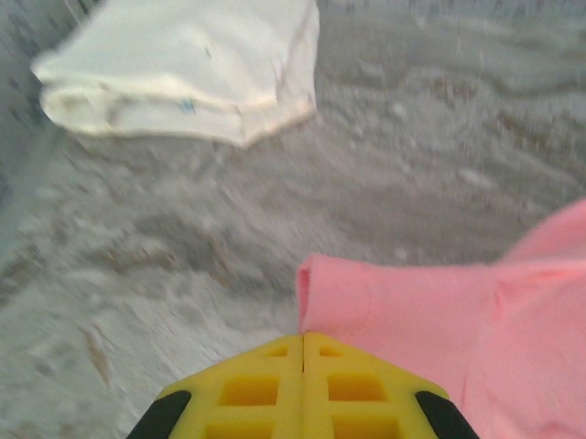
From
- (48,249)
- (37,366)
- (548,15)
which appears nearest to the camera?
(37,366)

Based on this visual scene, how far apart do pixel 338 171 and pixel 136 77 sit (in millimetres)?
242

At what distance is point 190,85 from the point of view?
386mm

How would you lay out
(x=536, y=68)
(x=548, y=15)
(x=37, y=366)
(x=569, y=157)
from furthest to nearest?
1. (x=548, y=15)
2. (x=536, y=68)
3. (x=569, y=157)
4. (x=37, y=366)

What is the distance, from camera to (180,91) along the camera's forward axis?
1.268 feet

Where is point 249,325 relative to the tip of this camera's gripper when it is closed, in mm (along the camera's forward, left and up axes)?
(197, 40, -50)

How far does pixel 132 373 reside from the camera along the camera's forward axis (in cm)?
27.5

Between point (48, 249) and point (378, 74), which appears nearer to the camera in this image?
point (48, 249)

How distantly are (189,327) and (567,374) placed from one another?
0.271m

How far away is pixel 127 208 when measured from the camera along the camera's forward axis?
344 mm

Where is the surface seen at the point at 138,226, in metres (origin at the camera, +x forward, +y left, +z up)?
(0.335, 0.149, -0.006)

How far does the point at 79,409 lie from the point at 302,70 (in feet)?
1.256

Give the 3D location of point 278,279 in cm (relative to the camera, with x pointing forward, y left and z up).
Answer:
(30.7, 1.6, -5.1)

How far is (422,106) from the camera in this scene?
1.291 ft

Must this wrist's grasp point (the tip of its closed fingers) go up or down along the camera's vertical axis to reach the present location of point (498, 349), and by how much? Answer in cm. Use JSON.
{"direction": "down", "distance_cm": 4.8}

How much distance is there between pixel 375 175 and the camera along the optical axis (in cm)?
35.3

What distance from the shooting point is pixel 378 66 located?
0.425 m

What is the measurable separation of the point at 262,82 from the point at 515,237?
290 millimetres

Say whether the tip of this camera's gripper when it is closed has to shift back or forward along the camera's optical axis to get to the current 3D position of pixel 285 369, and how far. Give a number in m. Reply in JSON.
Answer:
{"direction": "back", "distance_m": 0.022}

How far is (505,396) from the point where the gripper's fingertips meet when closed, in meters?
0.204

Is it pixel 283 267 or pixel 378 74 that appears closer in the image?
pixel 283 267

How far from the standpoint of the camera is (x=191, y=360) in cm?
27.9

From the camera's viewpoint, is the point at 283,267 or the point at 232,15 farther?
the point at 232,15

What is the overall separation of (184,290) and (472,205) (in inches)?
10.70

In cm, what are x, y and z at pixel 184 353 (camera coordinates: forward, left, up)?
(28.1, 8.9, -10.5)

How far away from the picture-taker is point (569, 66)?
1.364 ft

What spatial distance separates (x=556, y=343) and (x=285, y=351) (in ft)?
0.784
